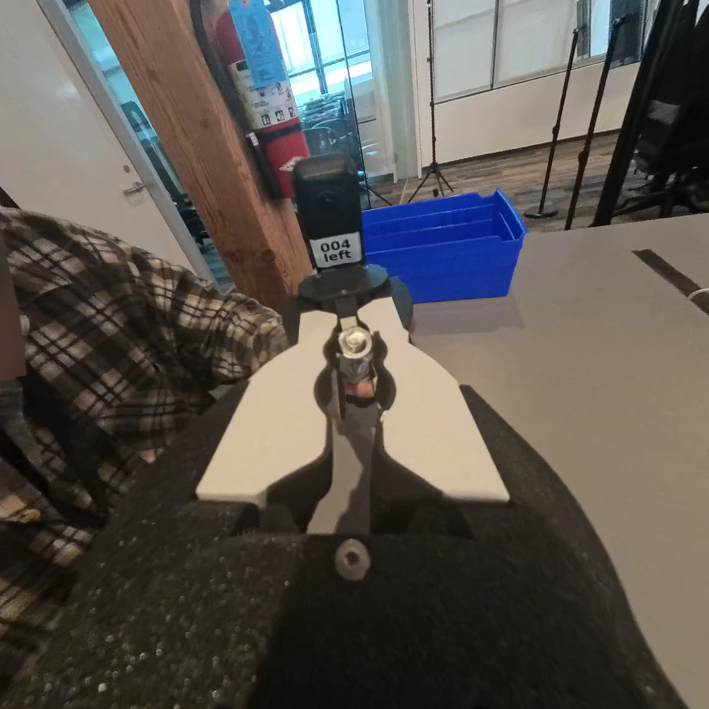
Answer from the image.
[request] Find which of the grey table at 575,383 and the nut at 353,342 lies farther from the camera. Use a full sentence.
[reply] Of the pair the grey table at 575,383 and the nut at 353,342, the one farther out is the grey table.
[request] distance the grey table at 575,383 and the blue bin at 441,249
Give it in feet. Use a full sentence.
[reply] The grey table at 575,383 and the blue bin at 441,249 sit about 0.8 ft from each other.
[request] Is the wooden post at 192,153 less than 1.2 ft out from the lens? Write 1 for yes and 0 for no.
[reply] 0
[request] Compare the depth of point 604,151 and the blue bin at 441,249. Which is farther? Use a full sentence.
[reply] For point 604,151 versus the blue bin at 441,249, the deeper object is point 604,151.
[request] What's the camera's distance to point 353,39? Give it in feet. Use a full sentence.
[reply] Seen from the camera, point 353,39 lies at a depth of 11.6 ft.
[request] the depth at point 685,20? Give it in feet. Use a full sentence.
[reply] Relative to the camera, point 685,20 sits at a depth of 4.4 ft.
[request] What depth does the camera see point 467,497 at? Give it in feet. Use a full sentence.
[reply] The estimated depth of point 467,497 from the camera is 0.2 ft.
